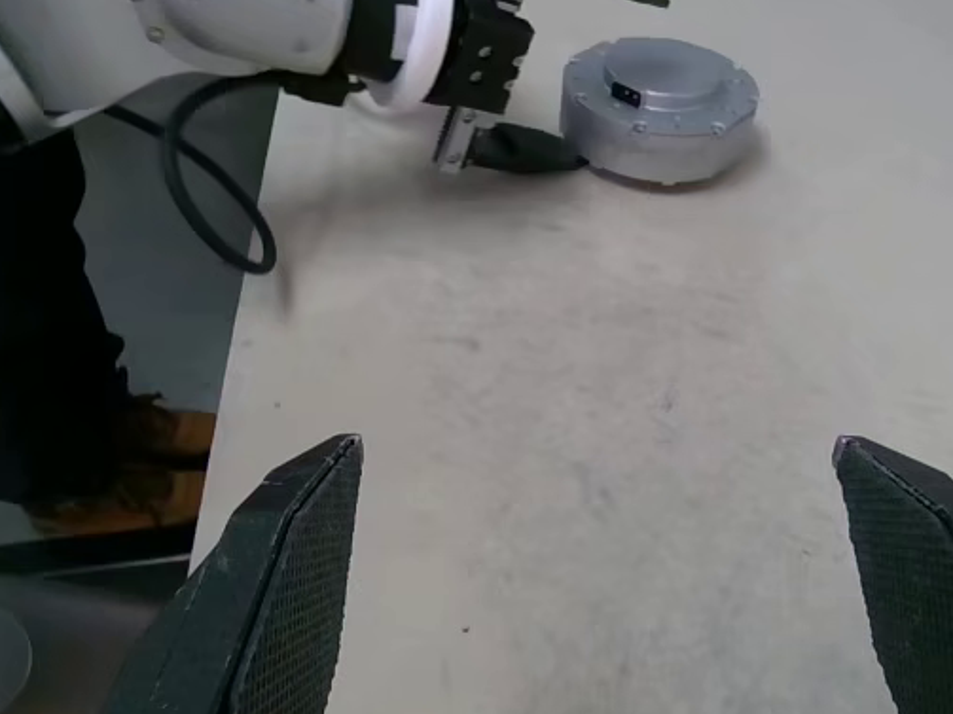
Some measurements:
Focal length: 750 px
<question>Is the lid at (675,76) too wide to fit between gripper fingers that open to 20 cm?</question>
<answer>no</answer>
<question>Hey, can you tell me if the motor housing at (660,131) is narrower than 20 cm?</question>
<answer>yes</answer>
<question>Please state how far the motor housing at (660,131) has to travel left/right, up/down and forward/back, in directions relative to the camera, to get to the lid at (675,76). Measure in cm. No need to be exact.</question>
<answer>right 1 cm / up 3 cm / forward 2 cm</answer>
